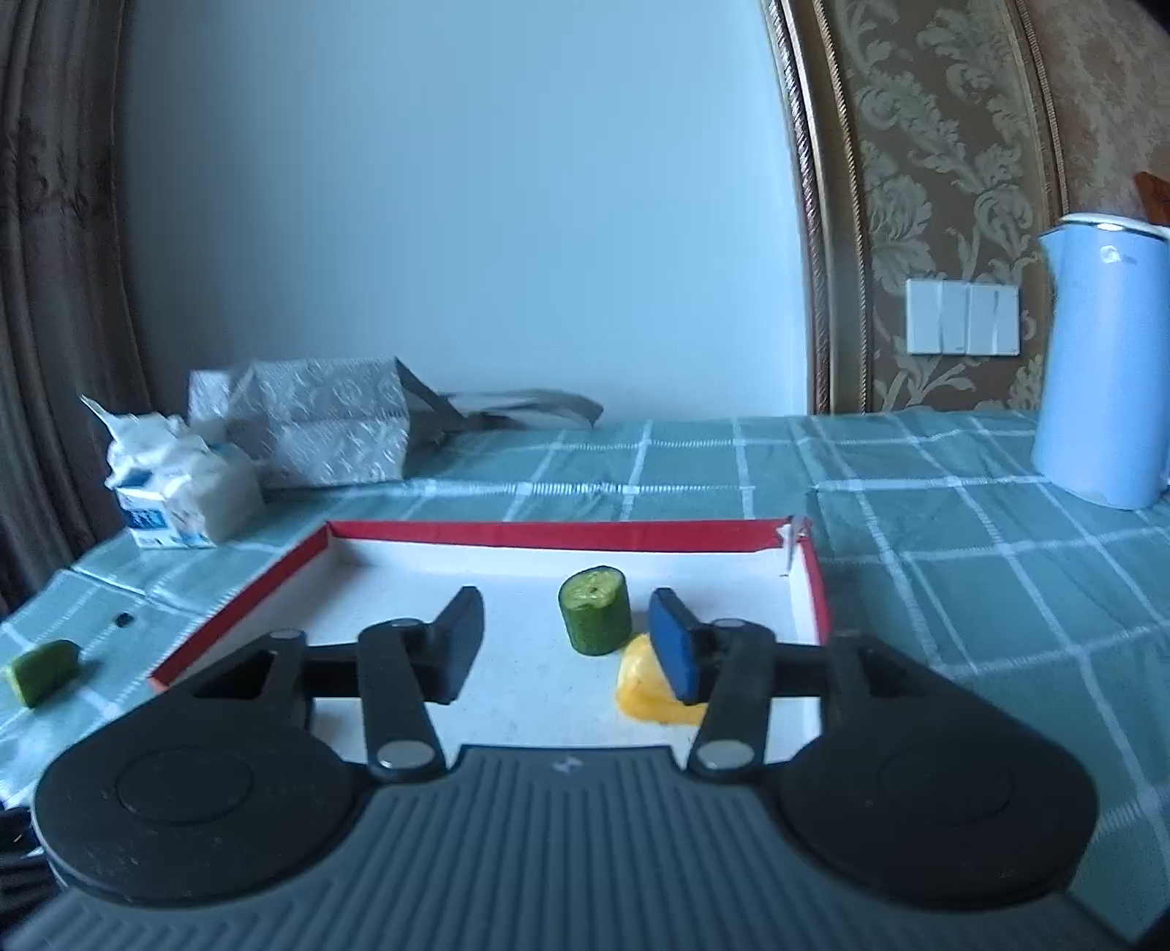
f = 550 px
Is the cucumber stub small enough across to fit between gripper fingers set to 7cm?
yes
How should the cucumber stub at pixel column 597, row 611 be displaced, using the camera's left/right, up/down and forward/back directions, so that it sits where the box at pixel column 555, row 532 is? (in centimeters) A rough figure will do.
2 left, 3 up, 8 forward
